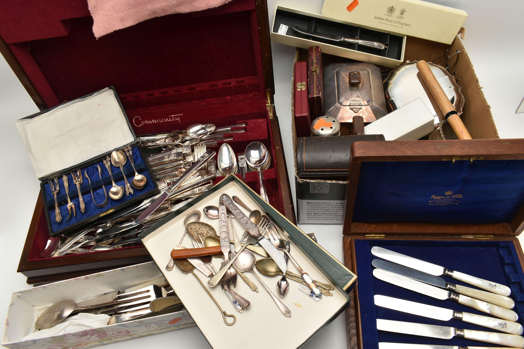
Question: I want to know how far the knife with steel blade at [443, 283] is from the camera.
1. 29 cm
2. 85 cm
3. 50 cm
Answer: 3.

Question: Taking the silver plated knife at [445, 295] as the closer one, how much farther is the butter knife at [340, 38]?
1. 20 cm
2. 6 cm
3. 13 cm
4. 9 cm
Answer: 1.

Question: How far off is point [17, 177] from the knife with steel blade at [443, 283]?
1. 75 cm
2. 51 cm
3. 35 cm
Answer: 1.

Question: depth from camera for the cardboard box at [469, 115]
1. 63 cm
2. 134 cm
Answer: 1.

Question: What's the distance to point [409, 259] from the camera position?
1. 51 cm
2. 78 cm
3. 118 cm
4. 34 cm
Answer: 1.

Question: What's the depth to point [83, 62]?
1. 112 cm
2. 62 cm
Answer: 2.

